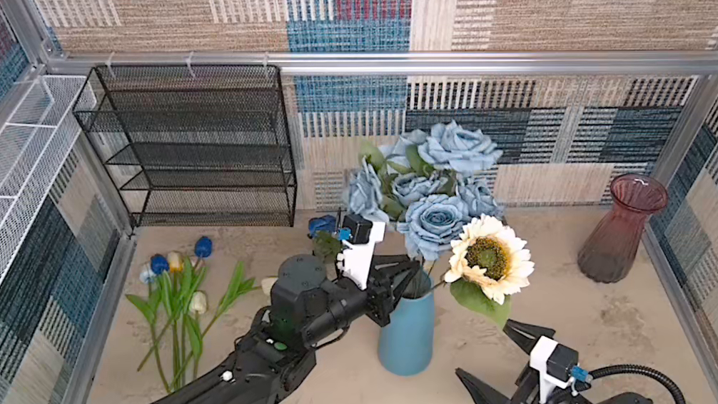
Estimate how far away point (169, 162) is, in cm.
116.2
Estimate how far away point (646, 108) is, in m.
1.094
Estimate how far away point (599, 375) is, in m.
0.621
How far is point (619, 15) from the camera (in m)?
0.942
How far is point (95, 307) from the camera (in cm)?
113.0
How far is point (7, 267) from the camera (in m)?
0.700
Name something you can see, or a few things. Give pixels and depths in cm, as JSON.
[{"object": "black wire shelf rack", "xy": [179, 145], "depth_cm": 112.2}, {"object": "red ribbed glass vase", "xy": [608, 251], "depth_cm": 105.0}]
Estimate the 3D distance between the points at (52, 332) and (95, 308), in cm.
15.6
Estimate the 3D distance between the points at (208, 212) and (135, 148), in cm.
21.6
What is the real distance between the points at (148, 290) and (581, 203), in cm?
99.1
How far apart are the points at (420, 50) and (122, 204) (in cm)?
72.5
